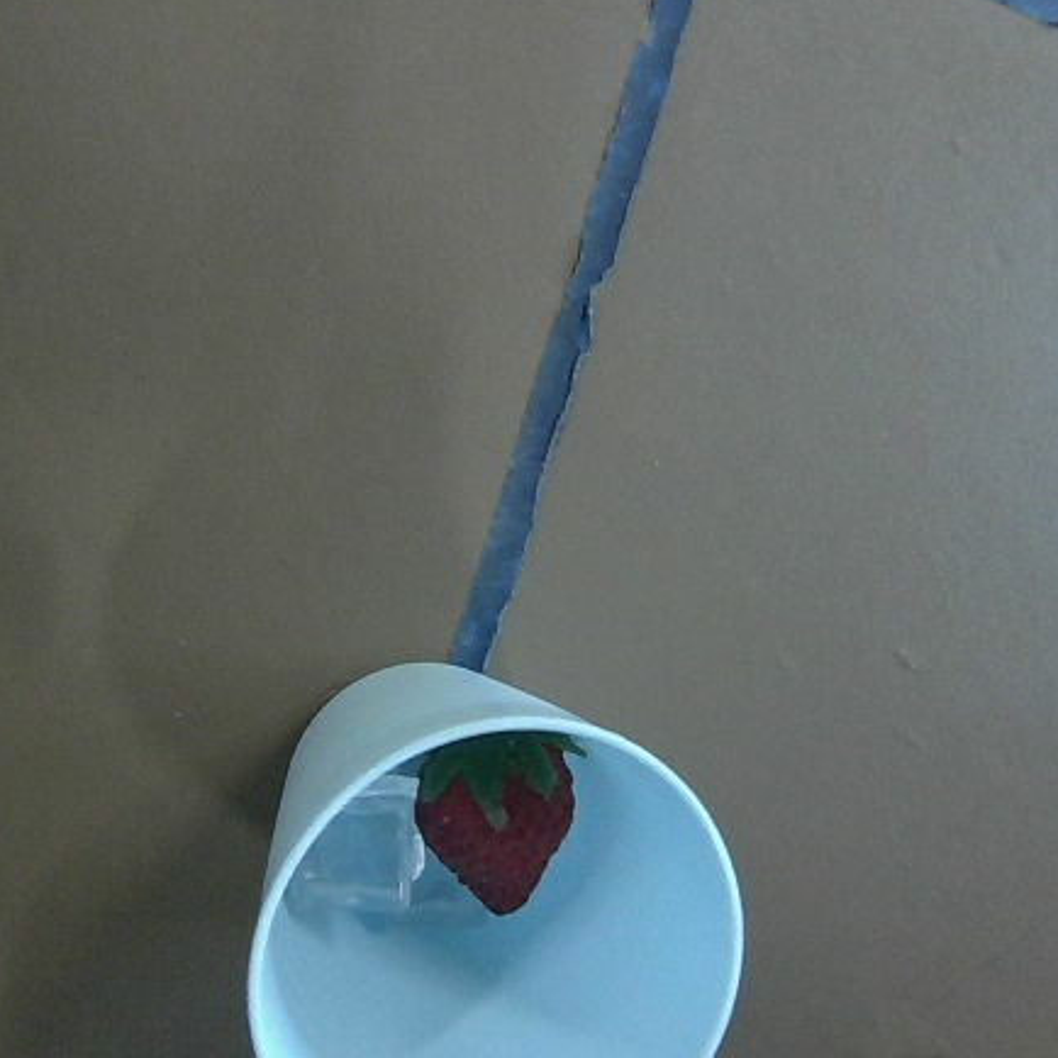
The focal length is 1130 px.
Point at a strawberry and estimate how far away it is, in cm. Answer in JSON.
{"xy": [496, 795], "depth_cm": 22.4}
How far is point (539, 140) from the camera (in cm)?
24.9
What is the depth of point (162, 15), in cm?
22.9
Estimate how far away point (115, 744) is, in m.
0.237
